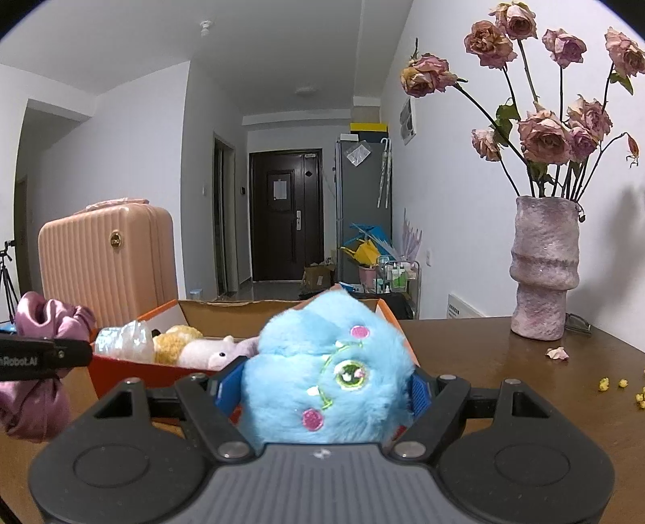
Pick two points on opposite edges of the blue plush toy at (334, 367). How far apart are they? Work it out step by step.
True size ≈ 7.0 cm
Edges: (241, 371), (414, 364)
Size in pixels = sqrt((414 - 241)^2 + (371 - 364)^2) = 173 px
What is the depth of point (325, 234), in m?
4.687
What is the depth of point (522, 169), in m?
0.721
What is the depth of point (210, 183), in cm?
313.6
